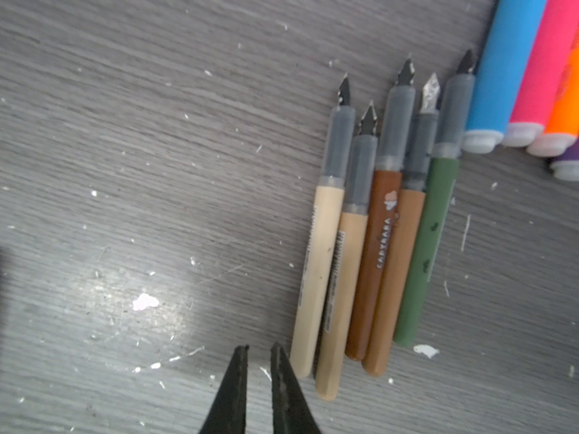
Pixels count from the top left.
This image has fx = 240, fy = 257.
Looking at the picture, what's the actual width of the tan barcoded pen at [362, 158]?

1.1 cm

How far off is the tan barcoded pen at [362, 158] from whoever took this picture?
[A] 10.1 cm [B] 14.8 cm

[A] 10.1 cm

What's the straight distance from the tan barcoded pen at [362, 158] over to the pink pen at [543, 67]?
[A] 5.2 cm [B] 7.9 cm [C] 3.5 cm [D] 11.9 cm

[B] 7.9 cm

